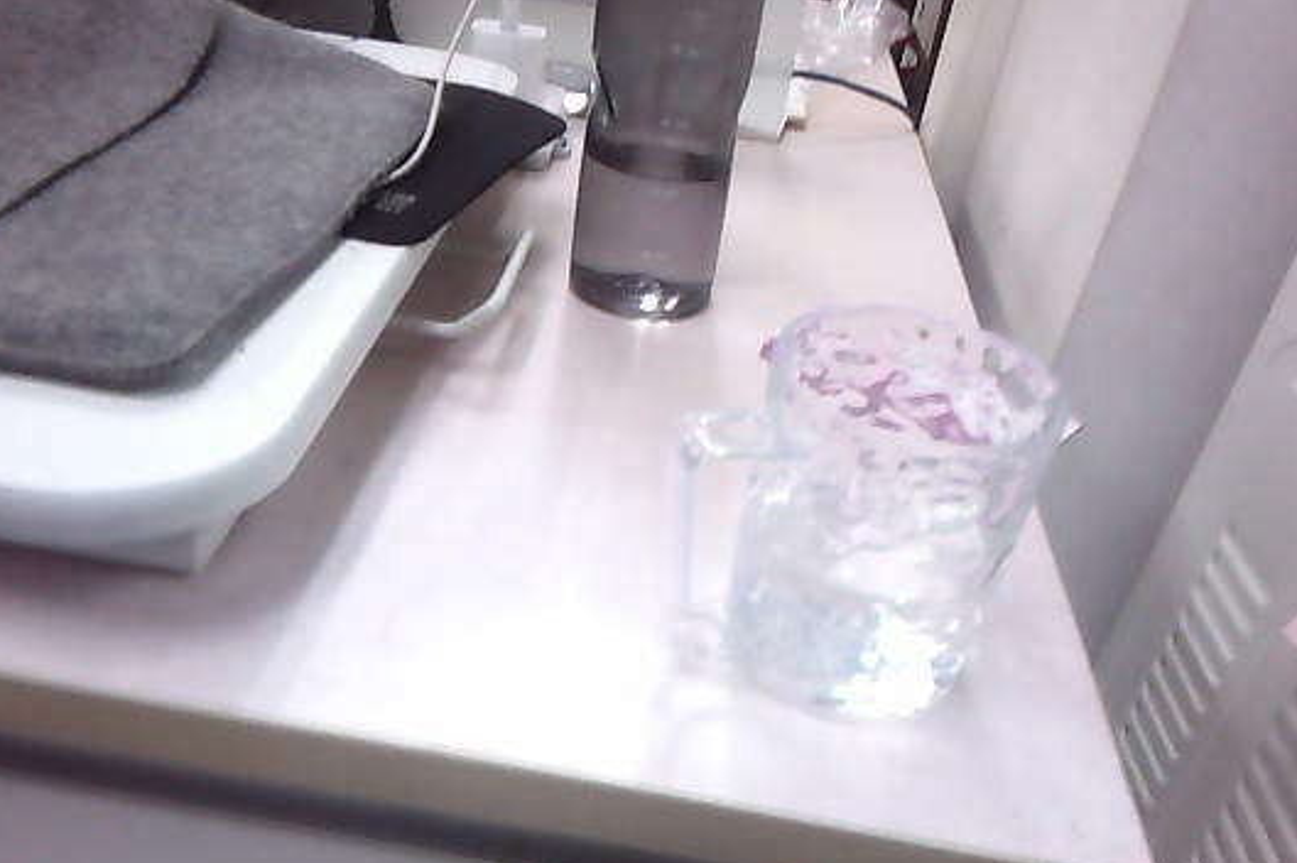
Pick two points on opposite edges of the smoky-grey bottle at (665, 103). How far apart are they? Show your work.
True size: about 6.2 cm
Edge pixels: (596, 97), (738, 111)
Apparent size = sqrt((738 - 596)^2 + (111 - 97)^2) = 143 px
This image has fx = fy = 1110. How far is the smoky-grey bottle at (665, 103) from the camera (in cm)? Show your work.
Depth = focal length * true size / apparent size = 1110 * 6.2 / 143 = 48.1 cm
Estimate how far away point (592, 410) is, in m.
0.452
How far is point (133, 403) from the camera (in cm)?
30.7
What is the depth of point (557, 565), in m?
0.367
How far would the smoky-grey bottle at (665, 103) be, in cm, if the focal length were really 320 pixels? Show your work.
Depth = focal length * true size / apparent size = 320 * 6.2 / 143 = 13.9 cm
